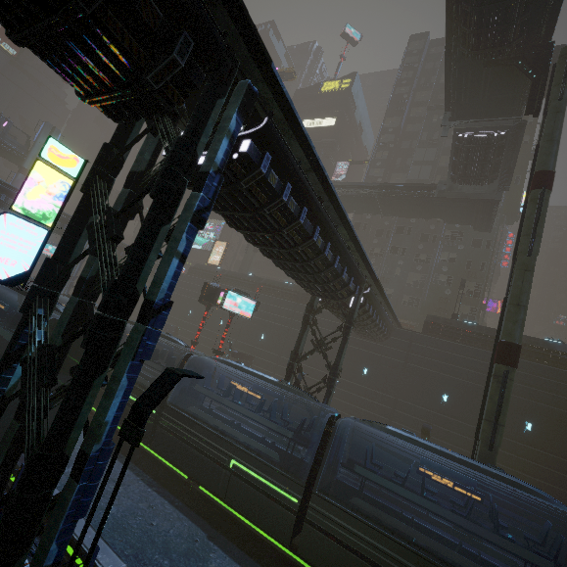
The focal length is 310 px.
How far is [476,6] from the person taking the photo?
18.1 m

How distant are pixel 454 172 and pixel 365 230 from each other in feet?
54.1

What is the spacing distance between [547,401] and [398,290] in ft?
63.0

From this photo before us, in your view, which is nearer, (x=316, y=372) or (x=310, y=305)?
(x=310, y=305)

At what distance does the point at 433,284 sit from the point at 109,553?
3856 cm

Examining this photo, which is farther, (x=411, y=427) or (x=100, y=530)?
(x=411, y=427)

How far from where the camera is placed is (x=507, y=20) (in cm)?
1827

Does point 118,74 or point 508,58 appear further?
point 508,58

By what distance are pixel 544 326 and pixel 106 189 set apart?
90562 millimetres

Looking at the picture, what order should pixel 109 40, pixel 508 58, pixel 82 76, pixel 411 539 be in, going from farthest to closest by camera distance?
pixel 508 58, pixel 411 539, pixel 82 76, pixel 109 40

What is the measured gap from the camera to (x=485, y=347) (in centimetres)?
2622

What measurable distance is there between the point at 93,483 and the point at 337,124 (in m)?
59.4

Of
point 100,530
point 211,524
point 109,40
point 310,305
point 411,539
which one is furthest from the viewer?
point 310,305

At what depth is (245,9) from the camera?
19.0 feet

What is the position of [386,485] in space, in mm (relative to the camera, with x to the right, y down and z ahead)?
(3537, 6959, 10818)

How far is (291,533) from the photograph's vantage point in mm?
11440

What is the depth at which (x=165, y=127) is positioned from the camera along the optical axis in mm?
6612

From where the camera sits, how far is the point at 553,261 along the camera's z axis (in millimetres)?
75029

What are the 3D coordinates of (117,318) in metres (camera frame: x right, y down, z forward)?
(-3.01, 0.63, 5.56)

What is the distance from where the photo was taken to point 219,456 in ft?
44.1

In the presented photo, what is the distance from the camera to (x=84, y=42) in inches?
210

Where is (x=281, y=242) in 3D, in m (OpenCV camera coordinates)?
(-0.08, -1.51, 11.50)

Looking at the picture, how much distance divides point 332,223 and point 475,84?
2049 cm
